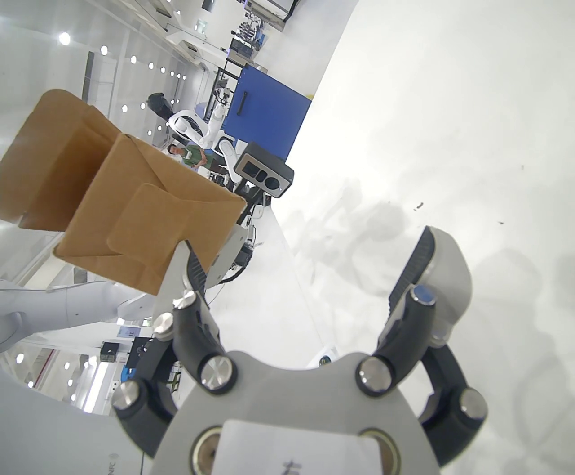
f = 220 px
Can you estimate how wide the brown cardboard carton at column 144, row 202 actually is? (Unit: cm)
8.1 cm

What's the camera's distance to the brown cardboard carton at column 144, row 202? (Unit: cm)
12.1 cm

